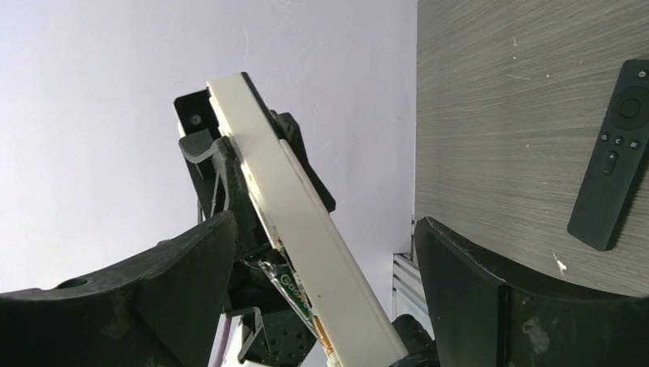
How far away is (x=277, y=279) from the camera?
138 millimetres

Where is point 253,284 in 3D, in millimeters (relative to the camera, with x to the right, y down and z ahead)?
(-63, 90, 315)

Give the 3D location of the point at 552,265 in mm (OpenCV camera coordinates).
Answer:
(229, 82, 346)

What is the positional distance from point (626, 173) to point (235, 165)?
290 millimetres

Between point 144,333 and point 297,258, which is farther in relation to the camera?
point 297,258

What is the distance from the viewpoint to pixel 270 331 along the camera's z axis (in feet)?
1.001

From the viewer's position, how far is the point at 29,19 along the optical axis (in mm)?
571

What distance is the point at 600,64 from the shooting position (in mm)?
292

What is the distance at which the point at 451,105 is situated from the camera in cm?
51.7

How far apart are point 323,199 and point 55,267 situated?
63.8 cm

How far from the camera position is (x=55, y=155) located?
0.599 metres

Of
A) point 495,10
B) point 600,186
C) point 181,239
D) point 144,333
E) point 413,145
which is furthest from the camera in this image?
point 413,145

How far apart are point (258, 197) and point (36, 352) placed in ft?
0.319

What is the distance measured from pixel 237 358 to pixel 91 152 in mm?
474

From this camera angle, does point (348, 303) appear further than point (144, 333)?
Yes

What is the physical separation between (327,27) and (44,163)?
1.786ft

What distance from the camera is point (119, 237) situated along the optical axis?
2.076 ft

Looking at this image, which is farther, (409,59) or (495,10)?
(409,59)

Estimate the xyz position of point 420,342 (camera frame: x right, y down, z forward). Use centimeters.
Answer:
(11.0, 18.2, 40.0)

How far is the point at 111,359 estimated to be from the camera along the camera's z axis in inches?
2.64

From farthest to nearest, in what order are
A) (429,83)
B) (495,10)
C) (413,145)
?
1. (413,145)
2. (429,83)
3. (495,10)

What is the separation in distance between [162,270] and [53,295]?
0.026 meters

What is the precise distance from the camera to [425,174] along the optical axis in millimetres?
601
